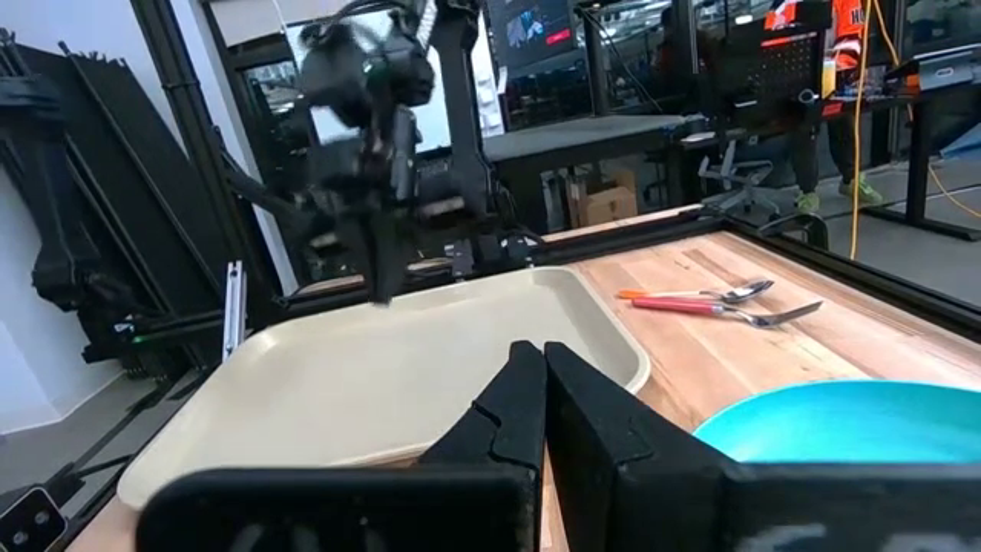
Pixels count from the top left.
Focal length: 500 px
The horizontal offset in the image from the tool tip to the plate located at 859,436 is 9 in right.
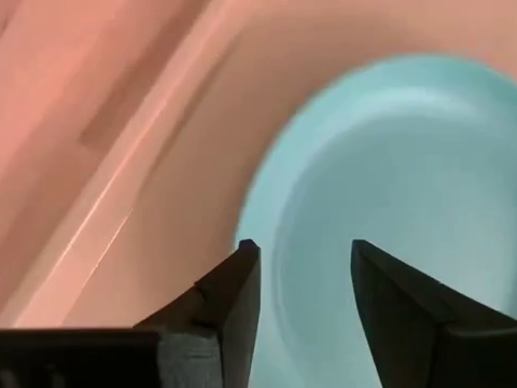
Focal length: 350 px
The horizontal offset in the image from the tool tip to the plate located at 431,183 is 4 in right.
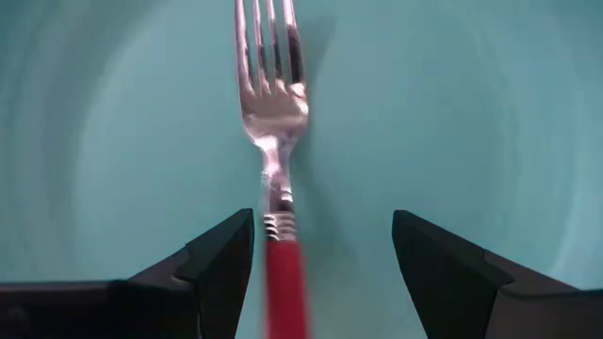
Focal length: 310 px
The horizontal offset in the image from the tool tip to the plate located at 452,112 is 2 in right.
